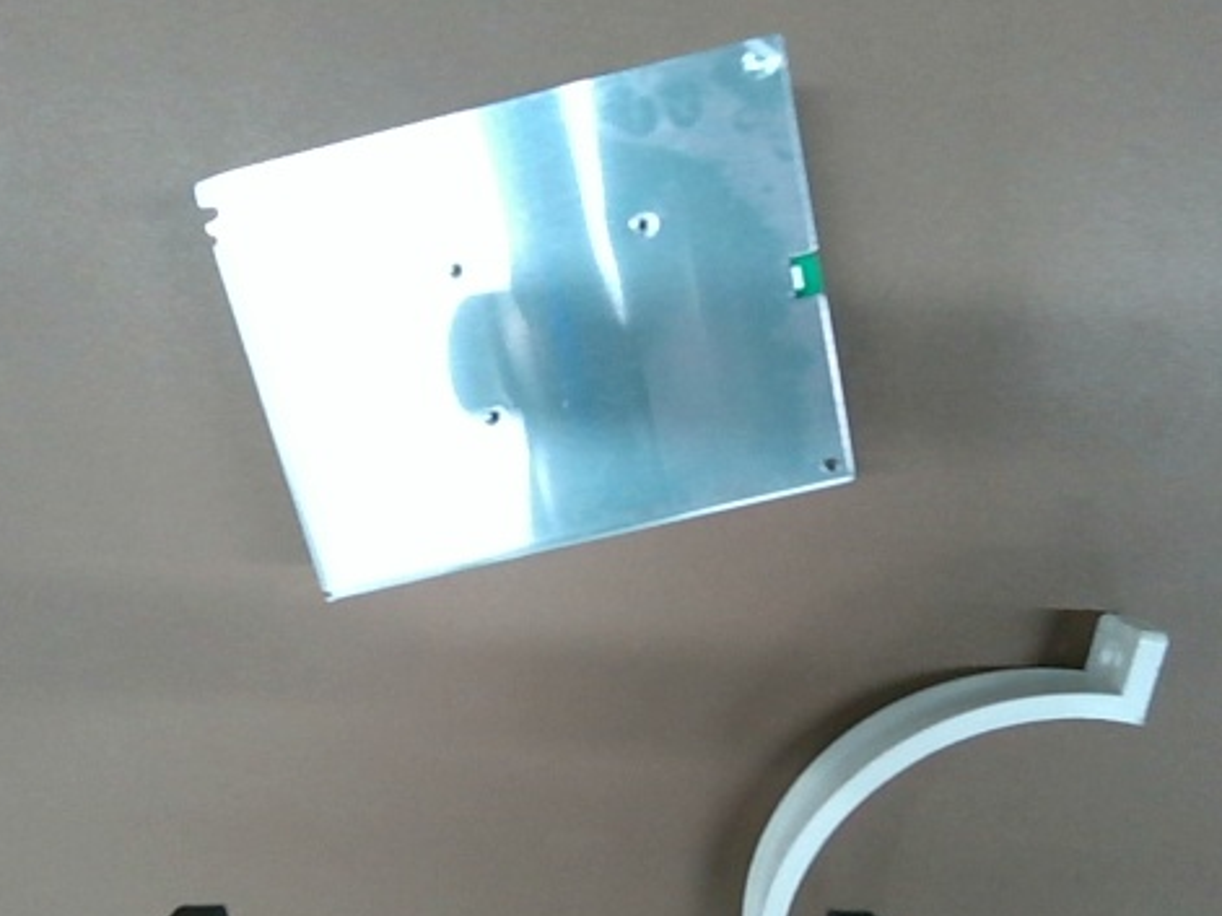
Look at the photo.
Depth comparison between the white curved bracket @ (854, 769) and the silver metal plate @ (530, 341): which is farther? the white curved bracket
